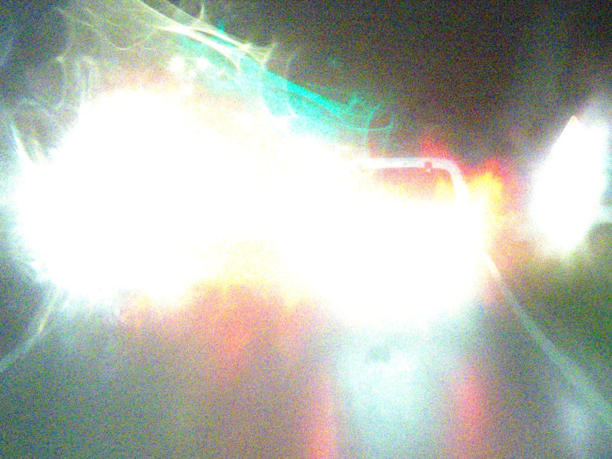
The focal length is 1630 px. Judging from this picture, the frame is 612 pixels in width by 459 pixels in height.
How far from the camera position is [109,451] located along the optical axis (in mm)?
9528

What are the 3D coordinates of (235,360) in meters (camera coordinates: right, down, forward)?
(-0.70, 1.29, 16.19)

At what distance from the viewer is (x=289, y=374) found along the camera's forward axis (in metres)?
16.2

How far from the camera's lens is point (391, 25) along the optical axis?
16.1 metres

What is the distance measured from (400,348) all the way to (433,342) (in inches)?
13.2

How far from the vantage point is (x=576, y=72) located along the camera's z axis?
3264 centimetres

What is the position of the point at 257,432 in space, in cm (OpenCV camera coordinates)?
(-48, 200, 1622)

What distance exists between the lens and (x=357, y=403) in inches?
639

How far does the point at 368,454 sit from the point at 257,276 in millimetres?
2071

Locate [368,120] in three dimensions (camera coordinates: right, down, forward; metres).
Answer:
(0.63, -1.08, 16.38)

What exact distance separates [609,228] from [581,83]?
2.93m

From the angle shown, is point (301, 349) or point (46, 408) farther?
point (301, 349)

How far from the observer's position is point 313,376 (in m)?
16.3

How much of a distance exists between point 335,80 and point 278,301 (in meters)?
2.28

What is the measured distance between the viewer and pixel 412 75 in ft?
53.4

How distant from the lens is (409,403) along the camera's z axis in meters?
16.2

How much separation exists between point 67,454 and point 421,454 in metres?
7.75

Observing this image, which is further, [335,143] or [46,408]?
[335,143]

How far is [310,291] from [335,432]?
1.41 m

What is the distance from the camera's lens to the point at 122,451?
965 centimetres
